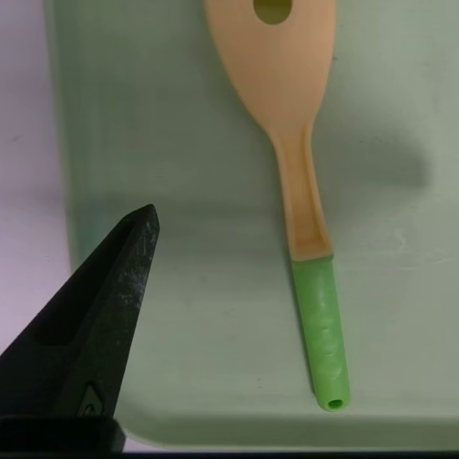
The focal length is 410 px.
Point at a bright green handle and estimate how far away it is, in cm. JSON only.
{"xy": [313, 271], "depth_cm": 14.3}
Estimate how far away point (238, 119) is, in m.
0.134
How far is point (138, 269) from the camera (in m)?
0.106
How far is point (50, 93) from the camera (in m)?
0.130
